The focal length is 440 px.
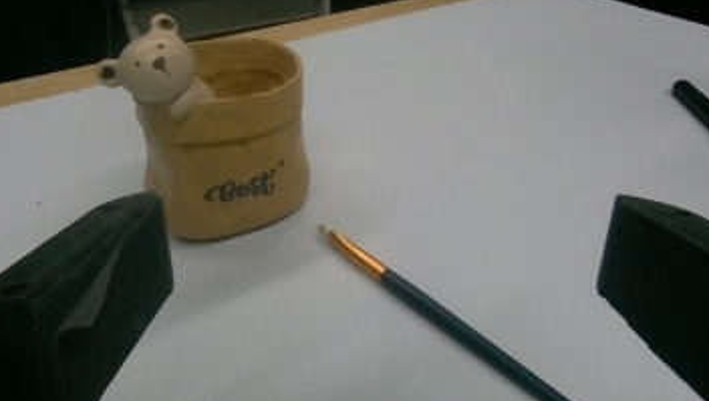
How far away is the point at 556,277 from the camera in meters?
0.206

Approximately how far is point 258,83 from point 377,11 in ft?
1.184

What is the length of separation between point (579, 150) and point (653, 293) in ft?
0.751

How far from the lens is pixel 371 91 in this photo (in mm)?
339

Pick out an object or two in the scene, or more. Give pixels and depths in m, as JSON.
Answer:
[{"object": "paintbrush", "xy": [458, 329], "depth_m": 0.180}, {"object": "pot", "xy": [226, 156], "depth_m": 0.186}]

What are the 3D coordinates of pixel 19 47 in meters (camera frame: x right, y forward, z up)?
(-1.033, 1.281, 0.471)

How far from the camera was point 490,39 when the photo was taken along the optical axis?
0.431 metres

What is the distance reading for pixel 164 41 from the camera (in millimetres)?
156

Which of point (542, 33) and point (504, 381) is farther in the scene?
point (542, 33)

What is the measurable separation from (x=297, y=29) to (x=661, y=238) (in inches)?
18.44

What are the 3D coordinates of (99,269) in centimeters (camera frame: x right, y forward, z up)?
(-3.9, 6.5, -1.0)

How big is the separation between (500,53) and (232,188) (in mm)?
312

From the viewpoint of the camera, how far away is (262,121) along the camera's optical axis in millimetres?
185

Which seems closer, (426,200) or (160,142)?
(160,142)

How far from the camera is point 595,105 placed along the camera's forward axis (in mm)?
332

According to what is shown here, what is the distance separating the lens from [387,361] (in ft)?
0.564

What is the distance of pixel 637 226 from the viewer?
0.083m

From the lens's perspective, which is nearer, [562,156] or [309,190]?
[309,190]
